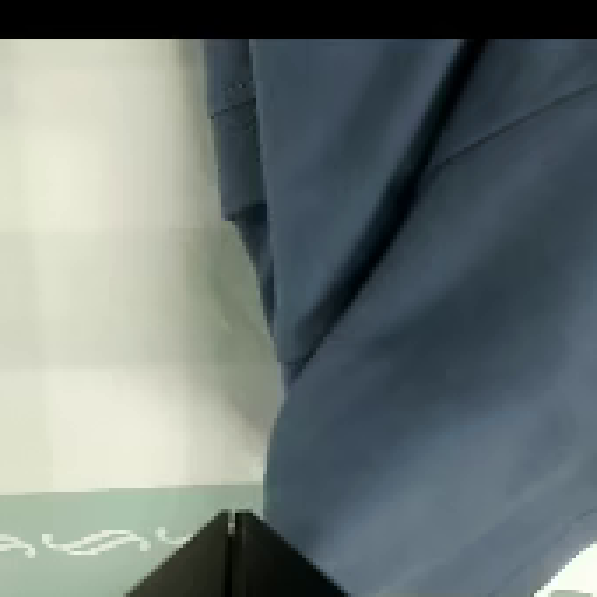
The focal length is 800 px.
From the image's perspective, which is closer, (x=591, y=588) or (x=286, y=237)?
(x=286, y=237)

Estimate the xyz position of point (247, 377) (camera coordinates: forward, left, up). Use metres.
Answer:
(0.253, 0.016, -0.025)

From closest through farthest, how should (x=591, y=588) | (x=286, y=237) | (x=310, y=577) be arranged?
(x=310, y=577) → (x=286, y=237) → (x=591, y=588)

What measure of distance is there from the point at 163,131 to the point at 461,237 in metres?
0.087

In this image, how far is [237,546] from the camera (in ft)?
0.551

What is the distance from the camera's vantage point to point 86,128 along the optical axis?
221 mm

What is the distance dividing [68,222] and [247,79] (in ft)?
0.209

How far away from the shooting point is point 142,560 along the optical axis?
268mm

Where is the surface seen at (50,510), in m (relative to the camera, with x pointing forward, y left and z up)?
(0.255, 0.081, -0.070)

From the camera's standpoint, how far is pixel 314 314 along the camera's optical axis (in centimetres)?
21.4

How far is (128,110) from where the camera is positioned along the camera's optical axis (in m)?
0.222

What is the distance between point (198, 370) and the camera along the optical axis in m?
0.248

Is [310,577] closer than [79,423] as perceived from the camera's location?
Yes

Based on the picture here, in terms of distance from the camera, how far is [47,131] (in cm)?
21.9

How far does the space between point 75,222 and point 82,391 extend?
0.053 meters

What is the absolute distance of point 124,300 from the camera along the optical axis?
0.778ft

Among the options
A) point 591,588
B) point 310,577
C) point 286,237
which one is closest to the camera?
point 310,577

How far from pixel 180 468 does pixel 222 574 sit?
0.352ft

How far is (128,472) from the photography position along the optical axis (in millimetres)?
256

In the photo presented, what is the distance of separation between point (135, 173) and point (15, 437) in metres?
0.091

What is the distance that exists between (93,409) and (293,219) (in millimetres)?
91

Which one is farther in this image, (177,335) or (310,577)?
(177,335)

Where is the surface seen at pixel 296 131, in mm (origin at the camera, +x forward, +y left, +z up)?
(209, 1, 42)
